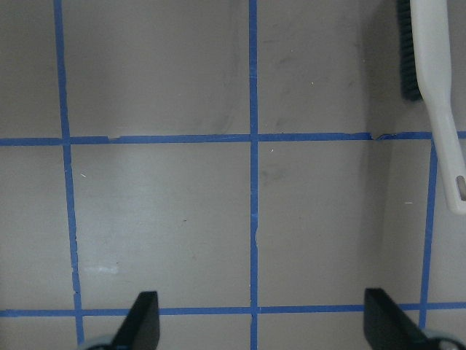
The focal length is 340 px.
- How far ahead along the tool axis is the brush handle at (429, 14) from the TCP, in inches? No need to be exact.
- Approx. 9 inches.
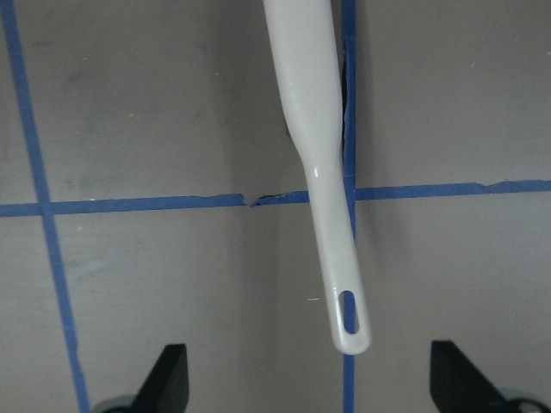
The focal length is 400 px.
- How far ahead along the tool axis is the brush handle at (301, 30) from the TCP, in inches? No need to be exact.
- Approx. 3 inches.
